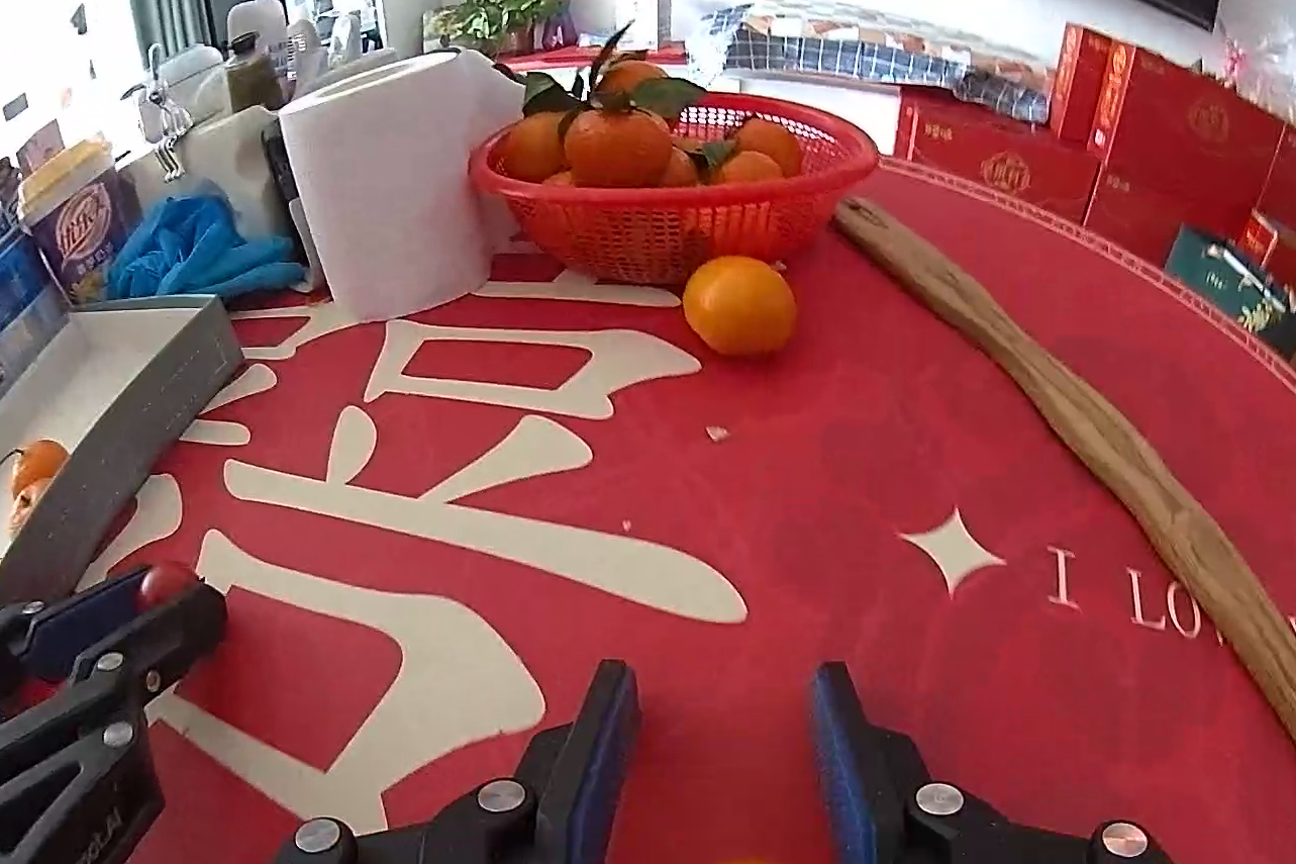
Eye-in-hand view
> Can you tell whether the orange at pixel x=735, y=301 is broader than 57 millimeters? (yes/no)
no
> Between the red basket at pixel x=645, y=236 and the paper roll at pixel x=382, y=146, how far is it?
106 millimeters
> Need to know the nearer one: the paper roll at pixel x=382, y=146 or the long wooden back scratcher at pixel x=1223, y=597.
the long wooden back scratcher
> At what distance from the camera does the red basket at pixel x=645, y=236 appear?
201 millimeters
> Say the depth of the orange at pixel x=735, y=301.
182 millimeters
